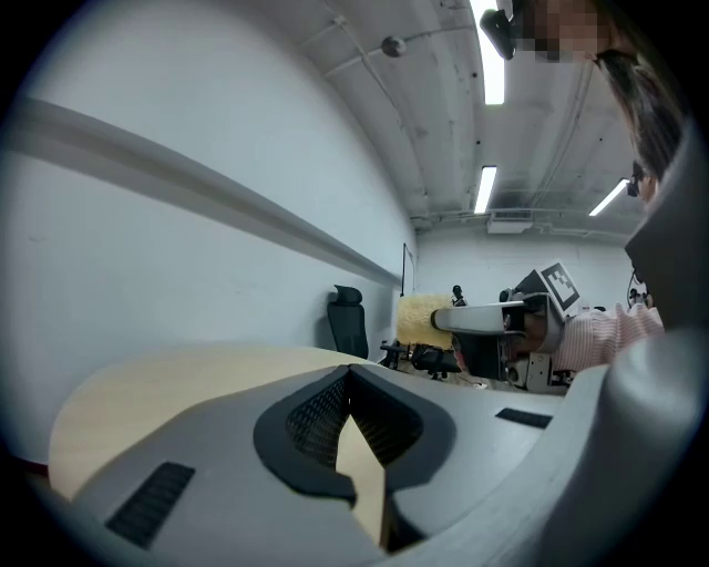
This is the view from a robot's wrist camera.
I'd like to know the distance between the spot at pixel (314, 249) and the spot at pixel (356, 348). (in feet) Format: JSON
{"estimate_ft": 3}
the depth at the spot at pixel (500, 204), in feet? Format: JSON
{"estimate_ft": 8}
Give the pixel coordinates of the sponge. Format: JSON
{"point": [417, 320]}
